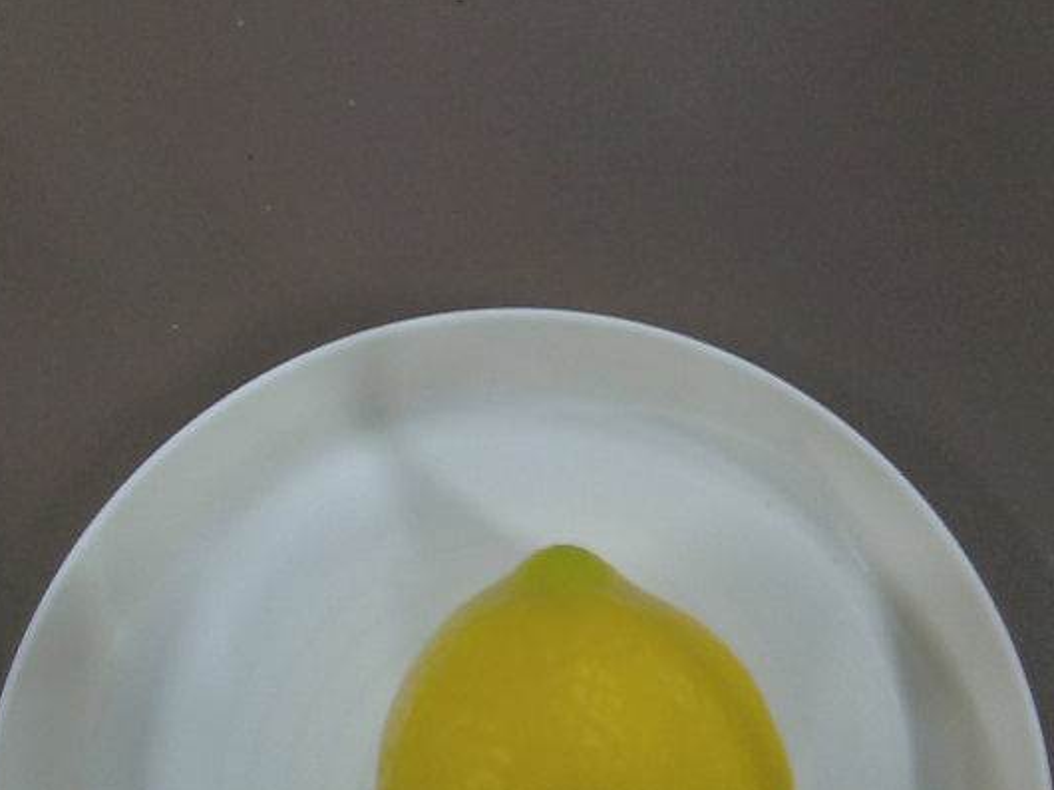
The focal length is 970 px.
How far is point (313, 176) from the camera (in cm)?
20.0
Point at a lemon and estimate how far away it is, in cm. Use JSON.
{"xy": [585, 741], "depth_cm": 12.8}
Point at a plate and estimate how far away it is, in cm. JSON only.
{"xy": [279, 524], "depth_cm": 17.6}
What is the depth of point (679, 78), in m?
0.201
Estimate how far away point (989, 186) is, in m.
0.196
